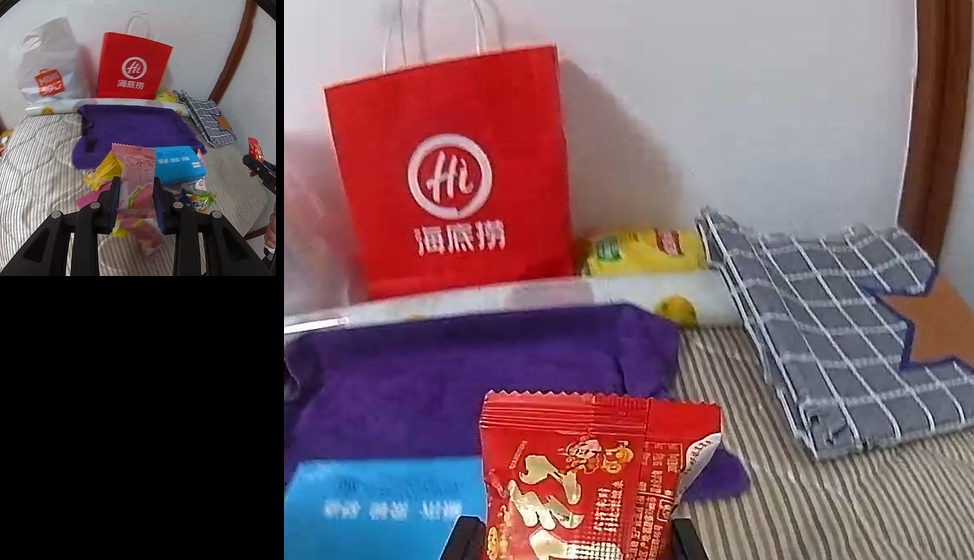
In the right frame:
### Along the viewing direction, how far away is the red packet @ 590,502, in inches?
3.7

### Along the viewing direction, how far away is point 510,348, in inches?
17.4

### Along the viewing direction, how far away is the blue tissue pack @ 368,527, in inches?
8.0

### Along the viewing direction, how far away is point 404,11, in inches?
18.4

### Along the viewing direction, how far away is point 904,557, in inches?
9.8

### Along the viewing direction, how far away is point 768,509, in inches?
11.4

